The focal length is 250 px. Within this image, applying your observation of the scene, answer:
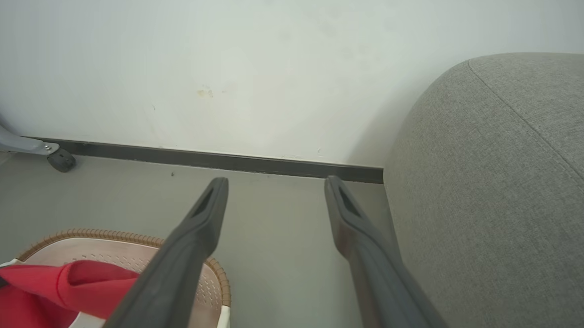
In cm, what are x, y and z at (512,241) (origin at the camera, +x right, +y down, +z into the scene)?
(15.5, 5.5, 16.6)

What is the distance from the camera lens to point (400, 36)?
362 mm

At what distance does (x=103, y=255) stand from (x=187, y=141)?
0.295 m

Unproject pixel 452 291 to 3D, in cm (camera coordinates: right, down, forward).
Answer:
(14.5, 11.5, 21.1)

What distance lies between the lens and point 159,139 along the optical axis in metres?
0.568

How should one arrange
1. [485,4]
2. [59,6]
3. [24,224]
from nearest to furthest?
[485,4] < [59,6] < [24,224]

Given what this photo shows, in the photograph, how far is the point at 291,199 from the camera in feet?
1.722

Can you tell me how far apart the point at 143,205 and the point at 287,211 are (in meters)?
0.315

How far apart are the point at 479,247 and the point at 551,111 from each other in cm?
12.3

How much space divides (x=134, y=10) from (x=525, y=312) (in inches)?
22.89

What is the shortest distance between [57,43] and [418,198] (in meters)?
0.672

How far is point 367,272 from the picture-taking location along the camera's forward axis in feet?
0.219

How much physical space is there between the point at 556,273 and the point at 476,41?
0.335 metres

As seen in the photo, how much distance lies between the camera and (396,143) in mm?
401

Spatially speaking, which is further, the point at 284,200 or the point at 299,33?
the point at 284,200

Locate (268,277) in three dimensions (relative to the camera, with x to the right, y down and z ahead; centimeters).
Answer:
(-3.9, 19.5, 40.7)

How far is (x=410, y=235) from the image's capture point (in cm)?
30.7

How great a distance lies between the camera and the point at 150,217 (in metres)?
0.492

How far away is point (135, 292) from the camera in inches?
2.28

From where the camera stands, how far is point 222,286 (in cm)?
26.1

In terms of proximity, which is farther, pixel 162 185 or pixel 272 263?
pixel 162 185

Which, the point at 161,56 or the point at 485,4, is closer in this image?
the point at 485,4

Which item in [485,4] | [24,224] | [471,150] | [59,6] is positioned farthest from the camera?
[24,224]
